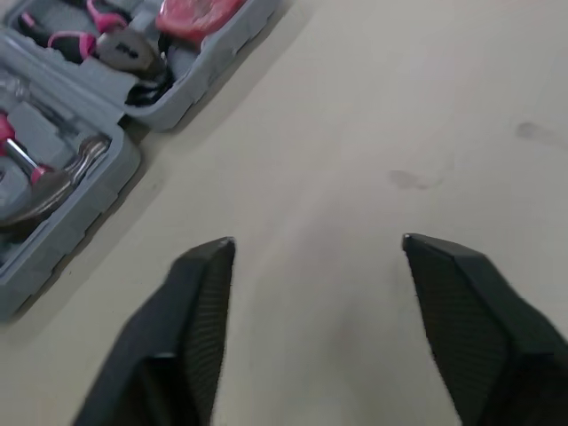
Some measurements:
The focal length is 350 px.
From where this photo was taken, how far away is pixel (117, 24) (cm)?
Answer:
~21.5 centimetres
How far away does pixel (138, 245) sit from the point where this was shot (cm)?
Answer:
~16.3 centimetres
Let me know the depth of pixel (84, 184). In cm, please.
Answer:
~16.7 centimetres
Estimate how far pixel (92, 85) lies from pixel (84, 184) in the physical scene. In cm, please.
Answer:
~6.6 centimetres
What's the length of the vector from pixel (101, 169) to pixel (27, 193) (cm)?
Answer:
~4.4 centimetres
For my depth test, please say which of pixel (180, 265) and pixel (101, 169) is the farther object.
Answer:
Pixel (101, 169)
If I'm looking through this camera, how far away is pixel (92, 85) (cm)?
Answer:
~19.6 centimetres
